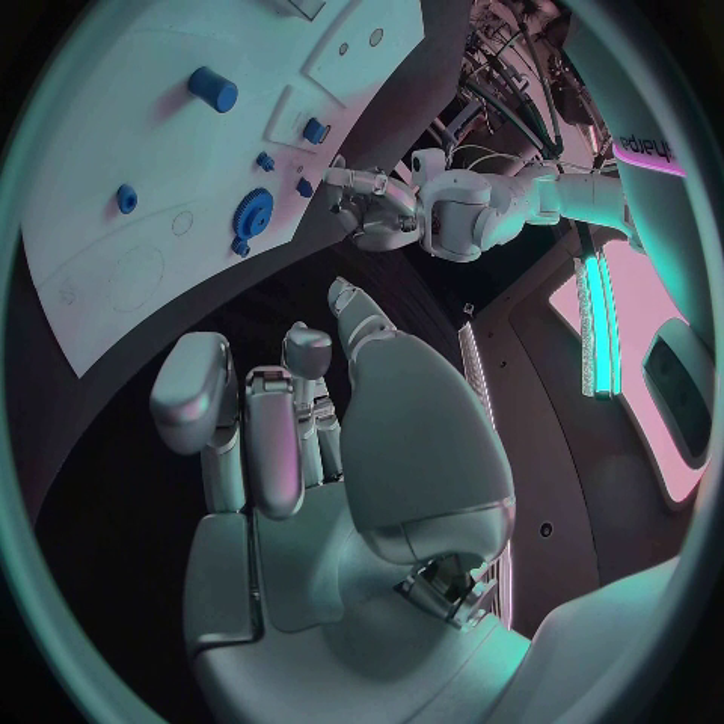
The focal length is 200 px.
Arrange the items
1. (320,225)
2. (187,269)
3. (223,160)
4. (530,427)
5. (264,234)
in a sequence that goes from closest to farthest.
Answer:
(223,160), (187,269), (264,234), (320,225), (530,427)

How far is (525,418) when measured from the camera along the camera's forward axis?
4.281 feet

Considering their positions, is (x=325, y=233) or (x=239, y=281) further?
(x=325, y=233)

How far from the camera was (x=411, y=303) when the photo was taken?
83.88 inches

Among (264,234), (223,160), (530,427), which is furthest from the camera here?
(530,427)

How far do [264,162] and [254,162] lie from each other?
12 mm

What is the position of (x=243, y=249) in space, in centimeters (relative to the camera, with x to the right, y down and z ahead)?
(-15.1, -12.1, 23.3)

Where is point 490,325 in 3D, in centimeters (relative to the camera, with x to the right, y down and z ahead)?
(174.2, -38.8, 229.5)

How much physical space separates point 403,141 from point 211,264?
1.804 feet

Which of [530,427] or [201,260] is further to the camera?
[530,427]

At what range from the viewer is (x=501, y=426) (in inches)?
57.87

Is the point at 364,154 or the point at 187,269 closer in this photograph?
the point at 187,269

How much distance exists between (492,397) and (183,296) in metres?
2.190

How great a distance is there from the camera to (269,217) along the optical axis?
23.3 centimetres

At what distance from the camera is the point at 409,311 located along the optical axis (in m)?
2.036

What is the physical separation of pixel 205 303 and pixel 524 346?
7.934ft

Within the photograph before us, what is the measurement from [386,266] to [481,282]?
59.11 inches

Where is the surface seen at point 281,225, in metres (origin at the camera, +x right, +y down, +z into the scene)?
(-0.130, -0.191, 0.311)

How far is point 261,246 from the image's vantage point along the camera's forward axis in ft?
0.999

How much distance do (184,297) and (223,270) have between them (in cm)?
7.3

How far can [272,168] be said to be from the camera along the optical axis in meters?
0.171

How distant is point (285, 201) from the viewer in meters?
0.269

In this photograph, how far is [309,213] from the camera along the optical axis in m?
0.372
